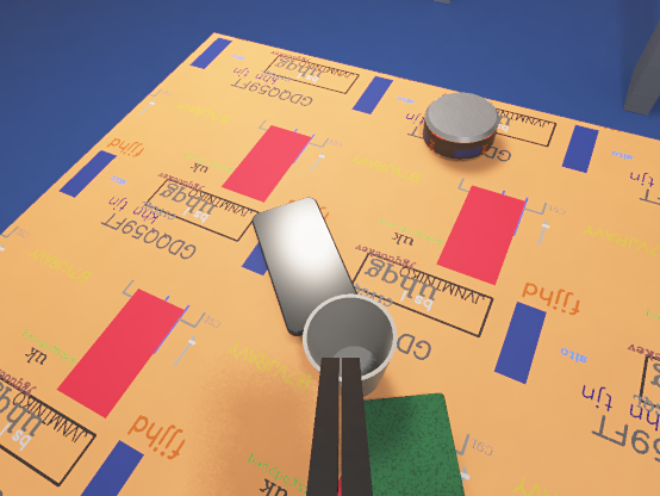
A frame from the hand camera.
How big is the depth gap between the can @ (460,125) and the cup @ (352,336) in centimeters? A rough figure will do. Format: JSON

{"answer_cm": 12}

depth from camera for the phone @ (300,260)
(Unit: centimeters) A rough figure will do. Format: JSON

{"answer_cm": 47}

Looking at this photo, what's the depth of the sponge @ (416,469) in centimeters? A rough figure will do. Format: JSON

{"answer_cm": 32}

